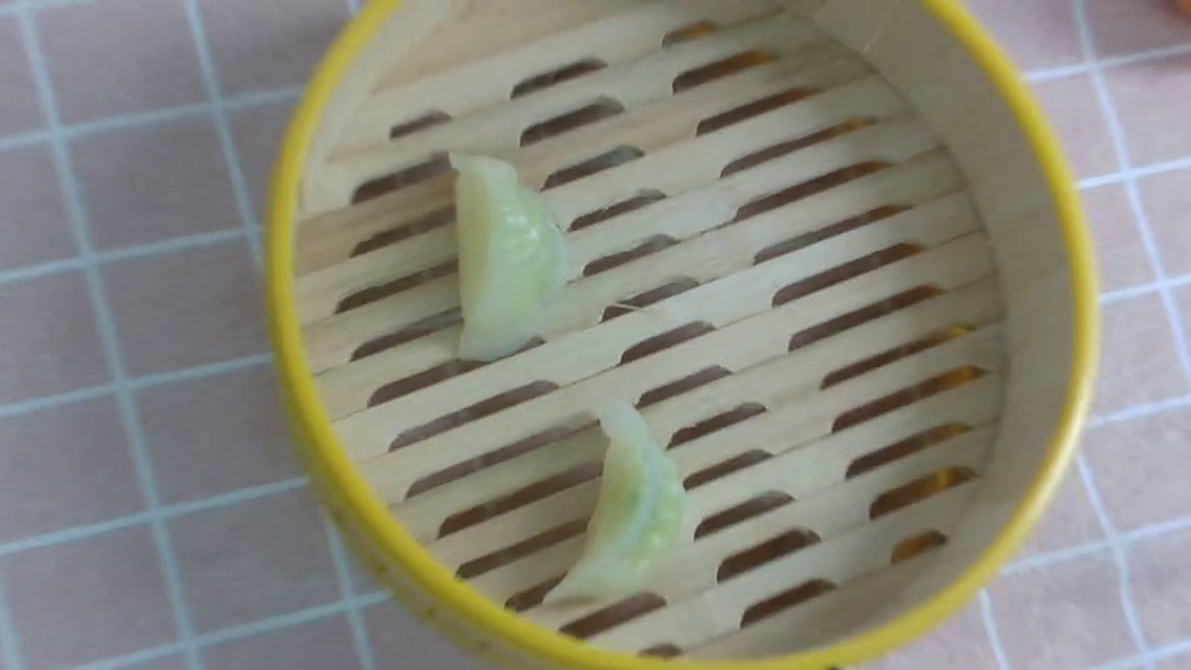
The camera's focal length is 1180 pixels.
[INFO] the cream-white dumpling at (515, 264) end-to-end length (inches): 2.0
